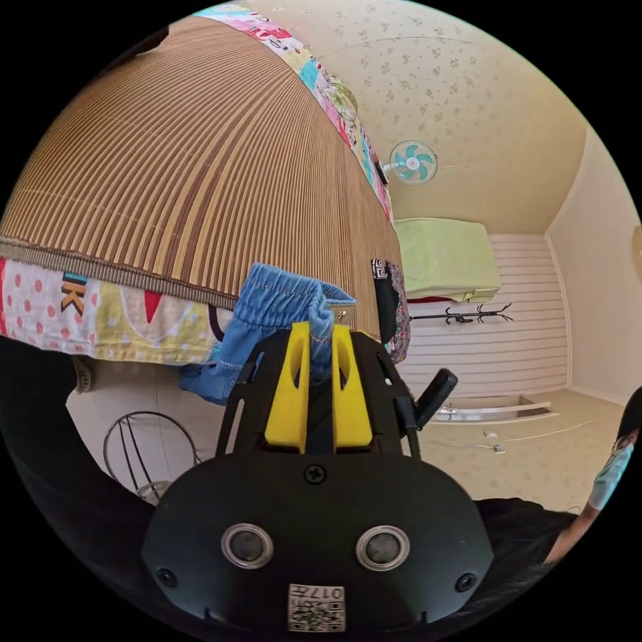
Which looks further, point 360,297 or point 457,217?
point 457,217

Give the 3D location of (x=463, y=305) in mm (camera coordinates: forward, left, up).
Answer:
(2313, -2043, 336)

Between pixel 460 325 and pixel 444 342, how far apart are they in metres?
0.35

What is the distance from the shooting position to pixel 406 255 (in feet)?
7.51

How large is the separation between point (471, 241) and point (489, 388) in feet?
7.04

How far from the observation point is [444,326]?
2.48m

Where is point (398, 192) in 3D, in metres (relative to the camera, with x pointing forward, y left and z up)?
(1.816, -0.896, 1.627)

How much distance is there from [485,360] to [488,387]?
16.94 inches

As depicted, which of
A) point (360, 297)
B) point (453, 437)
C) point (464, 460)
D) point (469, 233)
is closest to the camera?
point (360, 297)

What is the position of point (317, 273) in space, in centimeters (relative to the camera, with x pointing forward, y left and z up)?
(35.9, 1.3, 10.9)

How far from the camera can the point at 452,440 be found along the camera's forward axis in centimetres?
122.6

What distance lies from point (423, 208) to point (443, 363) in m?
2.21

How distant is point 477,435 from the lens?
46.88 inches

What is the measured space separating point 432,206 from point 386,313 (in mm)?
2211

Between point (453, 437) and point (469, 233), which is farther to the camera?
point (469, 233)

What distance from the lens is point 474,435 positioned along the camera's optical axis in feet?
3.91

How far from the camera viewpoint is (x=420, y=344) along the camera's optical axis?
2681 mm

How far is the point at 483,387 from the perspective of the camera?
2150mm

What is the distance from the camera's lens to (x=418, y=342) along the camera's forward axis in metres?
2.69

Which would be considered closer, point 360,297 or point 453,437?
point 360,297

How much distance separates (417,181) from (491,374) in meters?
2.72

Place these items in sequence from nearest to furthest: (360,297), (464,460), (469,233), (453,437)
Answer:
(360,297), (464,460), (453,437), (469,233)
